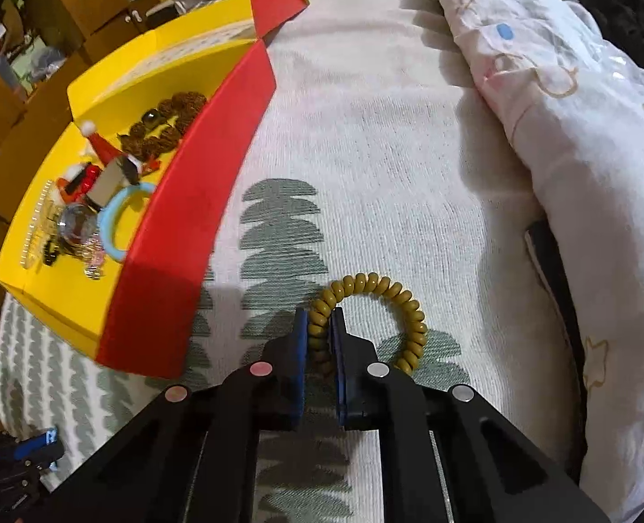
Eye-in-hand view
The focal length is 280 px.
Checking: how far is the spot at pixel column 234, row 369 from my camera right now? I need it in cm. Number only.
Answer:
12.9
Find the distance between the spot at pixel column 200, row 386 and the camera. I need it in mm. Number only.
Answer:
126
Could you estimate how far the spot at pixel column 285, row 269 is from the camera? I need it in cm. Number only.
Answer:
14.7
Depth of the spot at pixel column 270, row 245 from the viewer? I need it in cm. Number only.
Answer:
15.3
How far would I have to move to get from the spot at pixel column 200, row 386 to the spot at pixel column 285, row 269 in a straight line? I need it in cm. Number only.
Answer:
8.0
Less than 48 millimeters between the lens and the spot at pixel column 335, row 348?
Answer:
no
